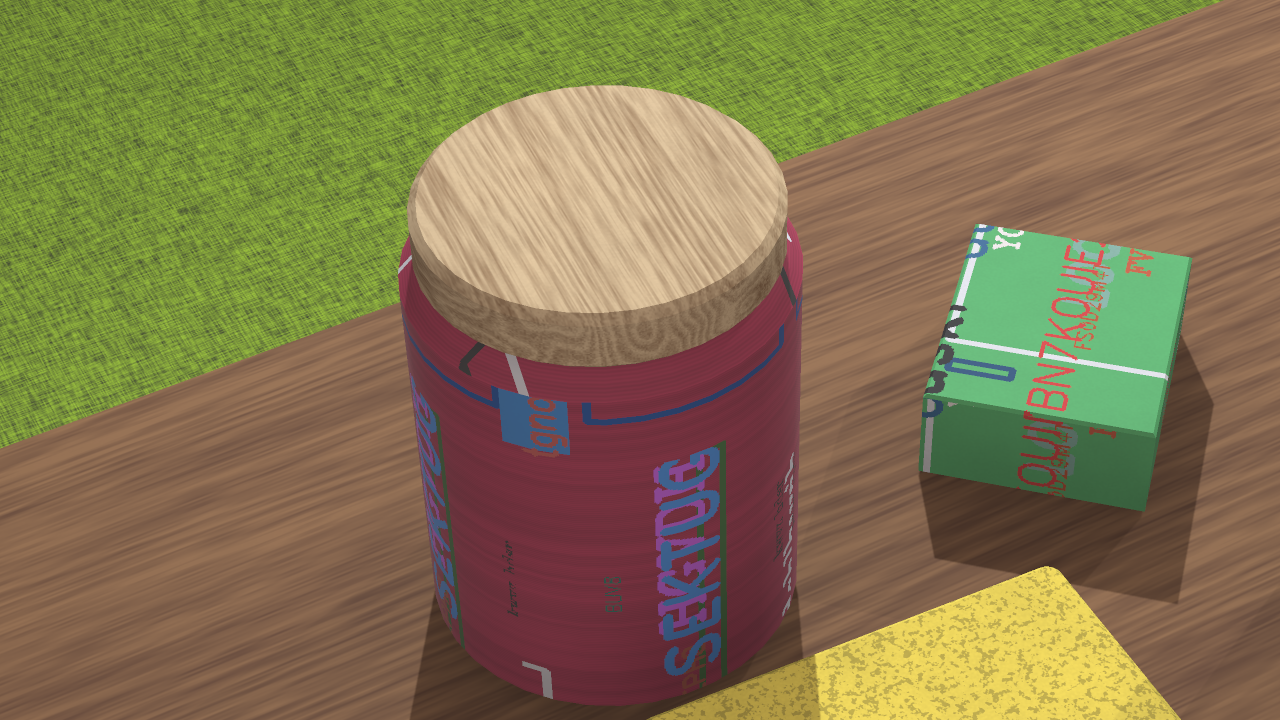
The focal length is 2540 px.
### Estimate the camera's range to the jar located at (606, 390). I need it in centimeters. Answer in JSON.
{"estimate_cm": 52.8}

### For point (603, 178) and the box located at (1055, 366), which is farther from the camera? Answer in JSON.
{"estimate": "box located at (1055, 366)"}

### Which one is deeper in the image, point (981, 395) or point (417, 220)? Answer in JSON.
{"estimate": "point (981, 395)"}

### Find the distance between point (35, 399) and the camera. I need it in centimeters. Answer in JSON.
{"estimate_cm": 199.2}

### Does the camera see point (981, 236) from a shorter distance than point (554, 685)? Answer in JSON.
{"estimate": false}

